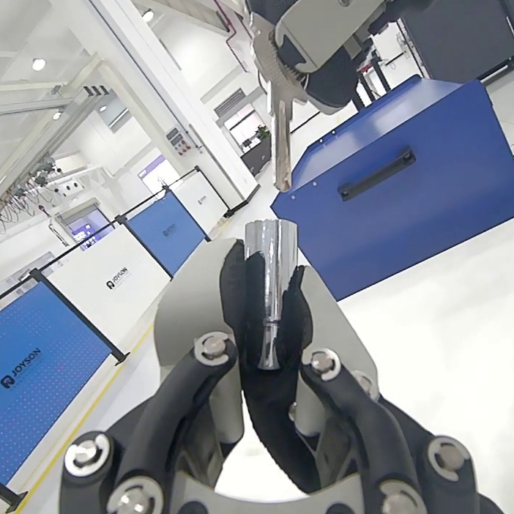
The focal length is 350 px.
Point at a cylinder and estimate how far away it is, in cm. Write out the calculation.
Location: (274, 239)
Endpoints: (271, 220), (271, 370)
Size in pixels = 370 - 220 = 150 px
Real size: about 5.1 cm
Depth = focal length * real size / size in pixels = 350 * 5.1 / 150 = 11.9 cm
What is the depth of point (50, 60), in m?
5.536
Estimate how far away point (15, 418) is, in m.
2.520
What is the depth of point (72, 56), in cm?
571.7
